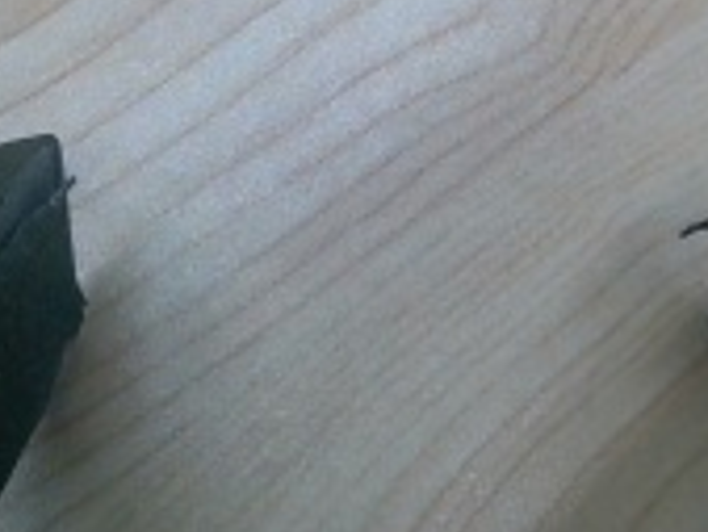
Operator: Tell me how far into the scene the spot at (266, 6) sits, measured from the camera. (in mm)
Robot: 121mm from the camera.
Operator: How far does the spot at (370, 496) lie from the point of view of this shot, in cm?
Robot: Approximately 9.7cm.
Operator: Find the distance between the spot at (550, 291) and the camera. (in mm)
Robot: Somewhere near 107mm.
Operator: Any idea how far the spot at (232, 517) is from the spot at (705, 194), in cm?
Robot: They're about 6.8cm apart.
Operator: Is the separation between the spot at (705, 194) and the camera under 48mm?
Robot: Nope.
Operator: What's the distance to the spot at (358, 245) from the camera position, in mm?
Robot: Approximately 108mm.
